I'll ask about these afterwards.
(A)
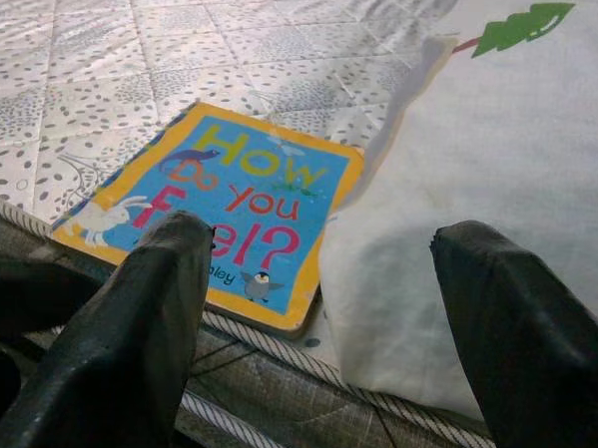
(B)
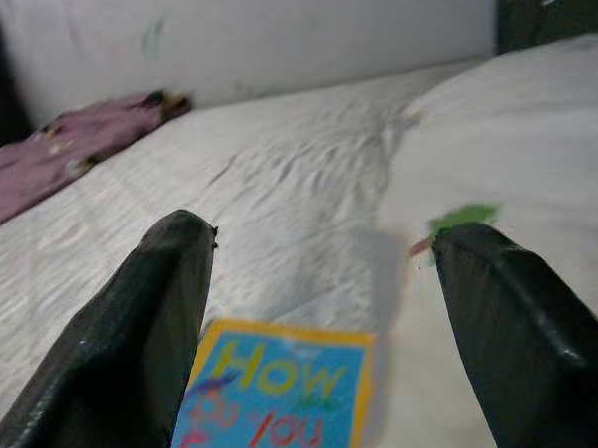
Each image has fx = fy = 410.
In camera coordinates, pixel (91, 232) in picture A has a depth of 26.1 cm.
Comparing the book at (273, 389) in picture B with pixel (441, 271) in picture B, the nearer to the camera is pixel (441, 271) in picture B.
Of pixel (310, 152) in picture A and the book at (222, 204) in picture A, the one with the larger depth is pixel (310, 152) in picture A.
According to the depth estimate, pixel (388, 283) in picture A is 18.4 cm from the camera.
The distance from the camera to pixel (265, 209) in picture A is 29.6 cm.
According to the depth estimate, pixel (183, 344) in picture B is 7.8 cm from the camera.
